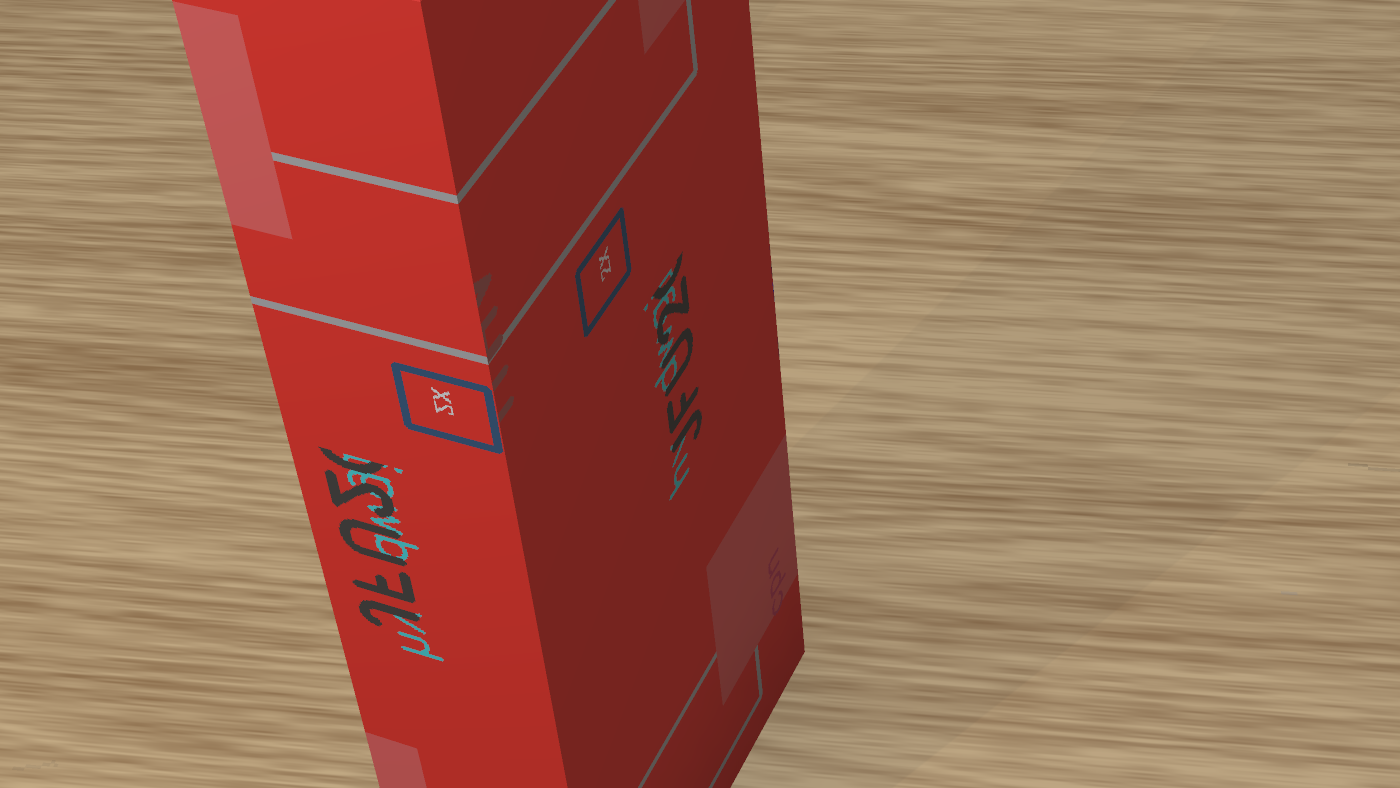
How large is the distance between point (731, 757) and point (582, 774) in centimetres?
6.9

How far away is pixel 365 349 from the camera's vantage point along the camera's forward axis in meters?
0.360

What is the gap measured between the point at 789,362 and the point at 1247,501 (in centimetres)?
9.9

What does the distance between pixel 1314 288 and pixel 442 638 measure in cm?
24.3

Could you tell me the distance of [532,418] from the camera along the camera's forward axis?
367mm

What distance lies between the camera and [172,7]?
67.5 centimetres

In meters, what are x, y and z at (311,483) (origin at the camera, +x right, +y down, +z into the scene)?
(-0.055, 0.013, 0.386)

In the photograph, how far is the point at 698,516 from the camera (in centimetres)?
43.6

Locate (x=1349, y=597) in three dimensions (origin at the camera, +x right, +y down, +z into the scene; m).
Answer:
(0.121, 0.038, 0.505)

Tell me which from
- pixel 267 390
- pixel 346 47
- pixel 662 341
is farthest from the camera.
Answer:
pixel 267 390

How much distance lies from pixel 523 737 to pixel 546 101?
107mm

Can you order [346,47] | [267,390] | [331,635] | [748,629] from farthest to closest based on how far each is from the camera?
[267,390] → [331,635] → [748,629] → [346,47]

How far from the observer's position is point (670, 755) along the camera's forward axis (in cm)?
45.0

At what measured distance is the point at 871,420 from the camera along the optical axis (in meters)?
0.549

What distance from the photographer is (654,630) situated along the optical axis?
42.9cm

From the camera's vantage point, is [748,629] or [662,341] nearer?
[662,341]

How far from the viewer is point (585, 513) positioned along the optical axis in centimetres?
39.2

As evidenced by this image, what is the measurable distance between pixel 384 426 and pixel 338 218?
37mm

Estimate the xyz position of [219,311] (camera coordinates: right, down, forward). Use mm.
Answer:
(-104, -18, 590)

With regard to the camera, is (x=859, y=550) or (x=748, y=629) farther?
(x=859, y=550)

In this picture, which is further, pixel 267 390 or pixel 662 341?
pixel 267 390

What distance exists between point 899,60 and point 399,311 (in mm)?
304

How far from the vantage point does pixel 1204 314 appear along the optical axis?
0.563m
